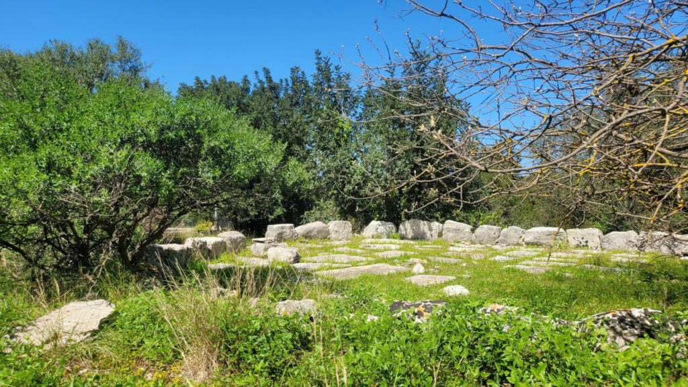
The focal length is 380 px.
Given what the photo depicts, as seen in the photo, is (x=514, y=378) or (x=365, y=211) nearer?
(x=514, y=378)

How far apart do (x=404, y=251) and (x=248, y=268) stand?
7.39 metres

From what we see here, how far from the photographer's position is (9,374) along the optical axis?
2701 mm

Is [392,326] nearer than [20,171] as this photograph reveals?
Yes

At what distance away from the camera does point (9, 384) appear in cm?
258

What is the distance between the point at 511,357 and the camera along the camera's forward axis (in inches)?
102

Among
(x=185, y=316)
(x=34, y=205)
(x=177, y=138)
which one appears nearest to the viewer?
(x=185, y=316)

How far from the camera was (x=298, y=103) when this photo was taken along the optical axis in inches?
1112

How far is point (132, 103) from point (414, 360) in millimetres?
5770

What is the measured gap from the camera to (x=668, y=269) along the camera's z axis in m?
6.91

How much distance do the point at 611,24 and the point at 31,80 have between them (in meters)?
7.21

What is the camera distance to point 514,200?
1953 centimetres

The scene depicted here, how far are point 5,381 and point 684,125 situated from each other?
15.3 ft

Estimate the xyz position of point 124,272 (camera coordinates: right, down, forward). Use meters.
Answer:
(-3.55, 1.28, 6.14)

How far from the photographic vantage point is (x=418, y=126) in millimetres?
2660

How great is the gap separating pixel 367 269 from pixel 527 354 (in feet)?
17.8

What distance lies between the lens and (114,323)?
13.1 ft

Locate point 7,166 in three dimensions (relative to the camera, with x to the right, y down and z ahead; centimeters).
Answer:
(-402, -32, 453)

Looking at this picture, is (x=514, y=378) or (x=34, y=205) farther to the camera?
(x=34, y=205)

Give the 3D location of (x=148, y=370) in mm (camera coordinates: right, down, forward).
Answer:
(-1798, 1626, 3480)

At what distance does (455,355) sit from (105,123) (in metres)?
5.58

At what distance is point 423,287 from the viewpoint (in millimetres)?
6082

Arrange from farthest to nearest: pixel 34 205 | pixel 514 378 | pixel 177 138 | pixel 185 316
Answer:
pixel 177 138 > pixel 34 205 > pixel 185 316 > pixel 514 378
